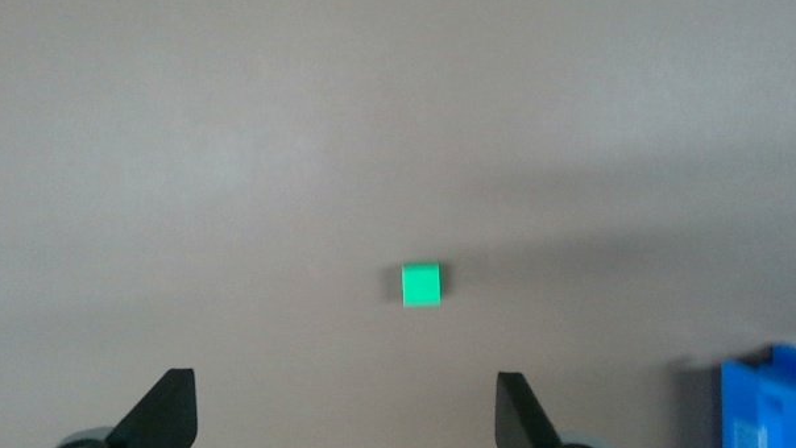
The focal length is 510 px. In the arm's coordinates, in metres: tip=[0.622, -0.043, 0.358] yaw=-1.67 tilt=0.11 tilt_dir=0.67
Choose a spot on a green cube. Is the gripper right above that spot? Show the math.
Green cube: at (422, 281)
Spot straight below the gripper: (396, 271)
Gap right in the image ≈ 0.025 m
Gap up in the image ≈ -0.008 m
Image right, in the arm's axes = (cos(yaw), sin(yaw)) = (cos(-1.67), sin(-1.67)) = (-0.099, -0.995)
Image up, in the arm's axes = (-sin(yaw), cos(yaw)) = (0.995, -0.099)
Move = gap right × image right + gap up × image up = 0.025 × (-0.099, -0.995) + (-0.008) × (0.995, -0.099) = (-0.010, -0.024) m
Target = tip + move = (0.622, -0.043) + (-0.010, -0.024) = (0.612, -0.067) m
Distance to move = √((-0.010)² + (-0.024)²) = 0.026 m
Lined up (within 0.02 m)? 0.026 ≥ 0.02, so no
